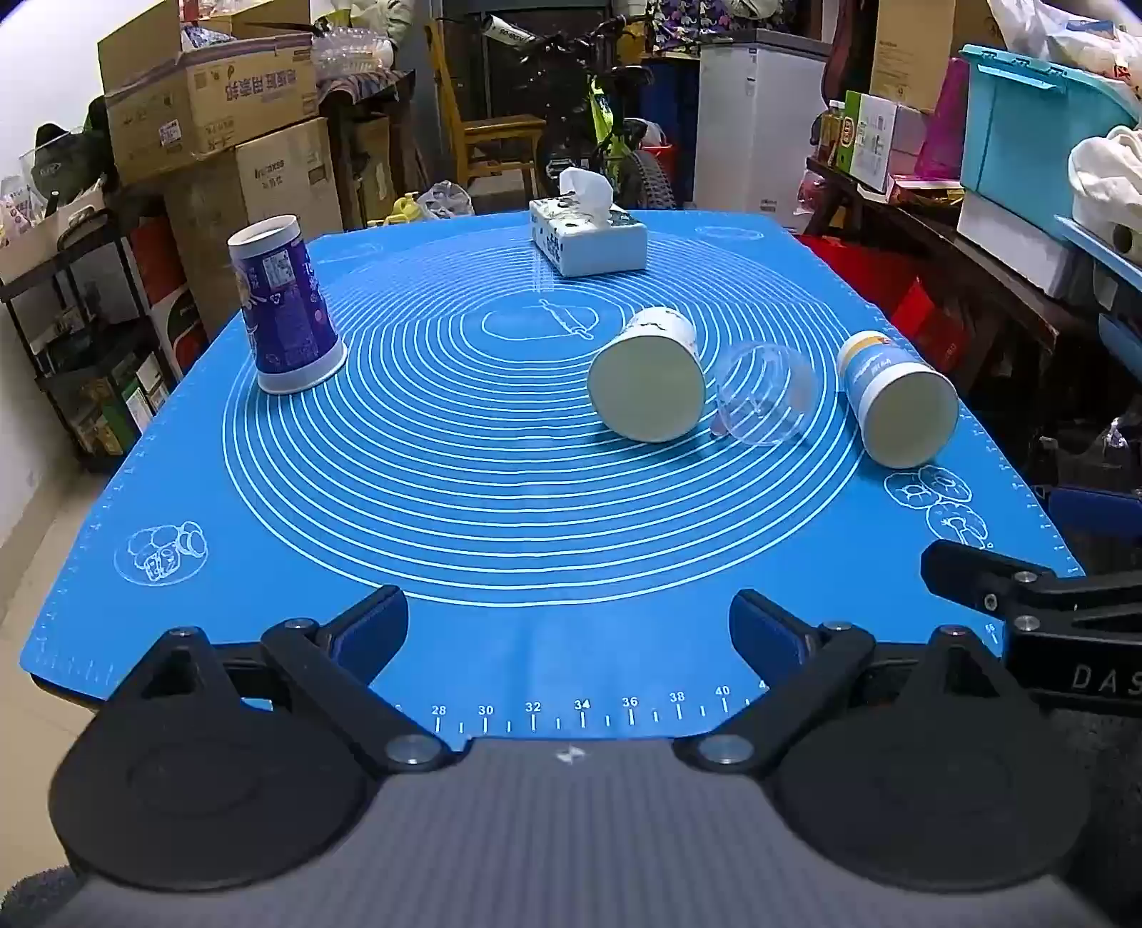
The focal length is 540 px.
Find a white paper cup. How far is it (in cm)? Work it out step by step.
Position in the image: (649, 375)
Edge pixels: (587, 388), (700, 366)
Apparent size = √((700 − 587)² + (388 − 366)²) = 115 px
Physical size ≈ 6.6 cm
Distance = focal length × physical size ÷ apparent size = 540 × 6.6 ÷ 115 = 31.0 cm
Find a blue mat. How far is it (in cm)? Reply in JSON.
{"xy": [498, 543], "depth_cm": 26.5}
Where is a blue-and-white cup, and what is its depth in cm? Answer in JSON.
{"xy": [896, 399], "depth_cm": 26.9}
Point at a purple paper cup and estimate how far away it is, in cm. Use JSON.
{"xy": [287, 308], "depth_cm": 33.4}
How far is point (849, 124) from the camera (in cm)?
93.0
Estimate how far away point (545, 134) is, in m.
1.670
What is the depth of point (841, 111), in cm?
95.3
